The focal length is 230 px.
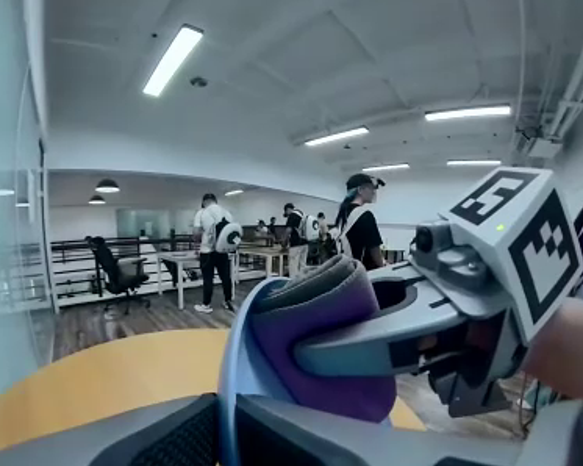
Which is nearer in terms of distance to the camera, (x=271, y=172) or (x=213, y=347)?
(x=213, y=347)

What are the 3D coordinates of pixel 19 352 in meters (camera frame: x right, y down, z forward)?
(-1.262, 0.532, 0.536)

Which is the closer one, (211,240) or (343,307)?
(343,307)

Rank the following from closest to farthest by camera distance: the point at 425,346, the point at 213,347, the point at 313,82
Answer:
the point at 425,346 → the point at 213,347 → the point at 313,82

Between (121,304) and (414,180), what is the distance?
24.544 ft

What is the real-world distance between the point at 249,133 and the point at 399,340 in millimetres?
5388

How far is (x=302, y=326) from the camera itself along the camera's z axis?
138 mm

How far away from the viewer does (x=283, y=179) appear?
5.777 metres

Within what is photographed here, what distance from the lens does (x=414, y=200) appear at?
6.689 metres

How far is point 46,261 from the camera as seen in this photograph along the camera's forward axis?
1938mm

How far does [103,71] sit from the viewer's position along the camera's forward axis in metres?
2.407

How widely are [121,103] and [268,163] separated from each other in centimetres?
321.2

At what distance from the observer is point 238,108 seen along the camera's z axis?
4488 millimetres

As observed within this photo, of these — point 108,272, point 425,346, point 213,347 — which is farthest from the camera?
point 108,272

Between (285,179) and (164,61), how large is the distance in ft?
13.311

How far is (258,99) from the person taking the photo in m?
4.290

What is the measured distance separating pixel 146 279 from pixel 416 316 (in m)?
3.292

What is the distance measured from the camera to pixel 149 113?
332.1 centimetres

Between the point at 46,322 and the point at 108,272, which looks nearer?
the point at 46,322

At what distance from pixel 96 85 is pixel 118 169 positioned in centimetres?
139.6

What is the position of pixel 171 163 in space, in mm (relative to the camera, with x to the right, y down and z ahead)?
(-1940, -1254, 3639)

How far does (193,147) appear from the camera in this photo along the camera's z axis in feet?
13.032

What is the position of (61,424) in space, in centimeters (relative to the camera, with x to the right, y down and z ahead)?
(-41.9, 36.4, 21.3)
